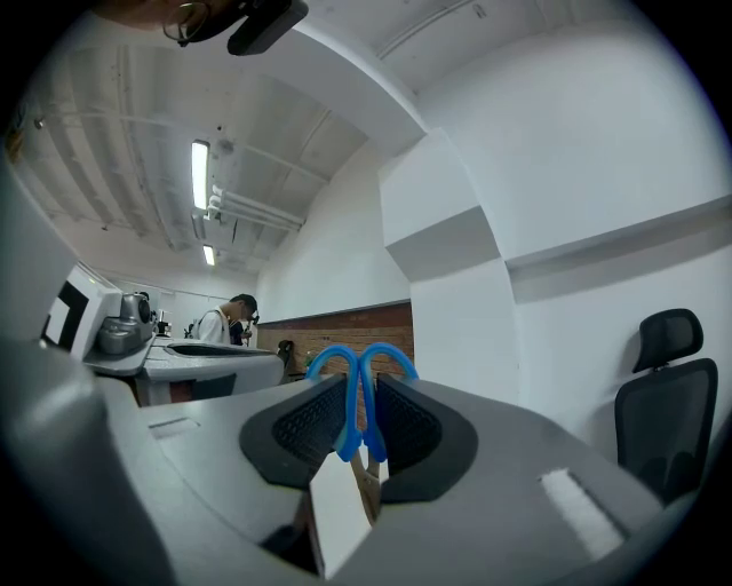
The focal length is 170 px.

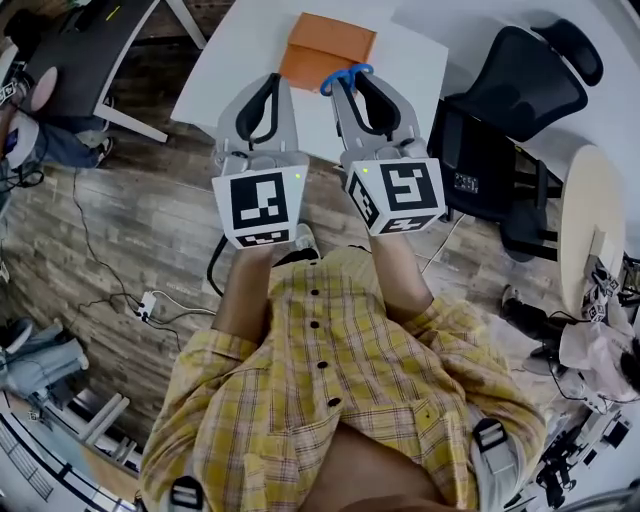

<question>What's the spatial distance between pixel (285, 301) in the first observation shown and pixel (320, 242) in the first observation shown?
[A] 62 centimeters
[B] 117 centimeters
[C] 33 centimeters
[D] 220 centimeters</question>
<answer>B</answer>
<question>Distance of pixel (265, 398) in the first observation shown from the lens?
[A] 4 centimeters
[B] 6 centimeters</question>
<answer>B</answer>
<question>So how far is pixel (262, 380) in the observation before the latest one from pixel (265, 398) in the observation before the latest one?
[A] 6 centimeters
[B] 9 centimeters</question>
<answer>A</answer>
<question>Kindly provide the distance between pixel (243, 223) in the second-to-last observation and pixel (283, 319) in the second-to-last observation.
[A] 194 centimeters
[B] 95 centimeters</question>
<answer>A</answer>
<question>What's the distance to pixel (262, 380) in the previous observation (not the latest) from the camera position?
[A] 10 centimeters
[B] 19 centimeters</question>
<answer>A</answer>
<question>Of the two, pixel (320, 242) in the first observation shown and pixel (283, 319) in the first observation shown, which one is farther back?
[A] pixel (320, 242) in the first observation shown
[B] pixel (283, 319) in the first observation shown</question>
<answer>B</answer>
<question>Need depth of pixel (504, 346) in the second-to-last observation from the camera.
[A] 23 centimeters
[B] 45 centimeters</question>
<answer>B</answer>
